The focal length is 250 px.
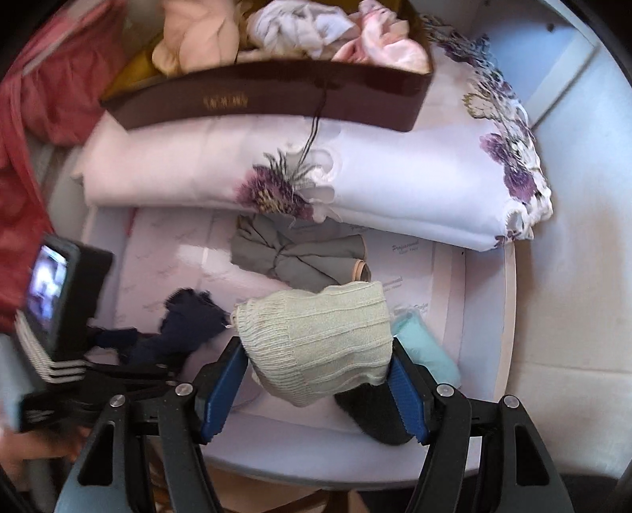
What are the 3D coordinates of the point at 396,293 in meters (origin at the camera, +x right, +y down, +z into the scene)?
(0.090, 0.040, 0.260)

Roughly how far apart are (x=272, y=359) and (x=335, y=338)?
28mm

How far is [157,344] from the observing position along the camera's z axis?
0.606ft

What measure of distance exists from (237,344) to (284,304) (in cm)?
2.8

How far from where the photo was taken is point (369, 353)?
99mm

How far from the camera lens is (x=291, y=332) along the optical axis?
9.8cm

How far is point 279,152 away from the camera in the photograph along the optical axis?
15.6 cm

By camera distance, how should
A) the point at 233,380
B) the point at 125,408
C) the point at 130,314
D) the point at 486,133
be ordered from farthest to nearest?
the point at 130,314
the point at 486,133
the point at 233,380
the point at 125,408

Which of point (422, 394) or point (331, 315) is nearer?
point (422, 394)

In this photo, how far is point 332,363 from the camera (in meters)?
0.097

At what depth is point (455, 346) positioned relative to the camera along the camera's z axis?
9.22 inches

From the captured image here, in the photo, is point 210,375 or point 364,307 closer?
point 210,375

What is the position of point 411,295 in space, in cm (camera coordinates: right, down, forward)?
(10.7, 4.3, 25.8)

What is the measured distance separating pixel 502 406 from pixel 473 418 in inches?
0.58

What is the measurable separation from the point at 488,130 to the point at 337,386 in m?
0.221

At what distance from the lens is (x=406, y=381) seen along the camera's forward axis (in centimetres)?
8.1

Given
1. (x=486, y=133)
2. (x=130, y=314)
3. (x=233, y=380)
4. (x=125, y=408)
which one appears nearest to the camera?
(x=125, y=408)

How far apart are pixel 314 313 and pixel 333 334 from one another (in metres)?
0.012

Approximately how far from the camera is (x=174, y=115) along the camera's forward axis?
16.2cm

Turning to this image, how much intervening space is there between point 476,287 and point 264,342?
233 mm

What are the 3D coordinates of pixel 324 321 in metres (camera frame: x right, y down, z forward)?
(0.004, 0.028, 0.102)

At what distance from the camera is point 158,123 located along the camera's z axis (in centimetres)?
17.0
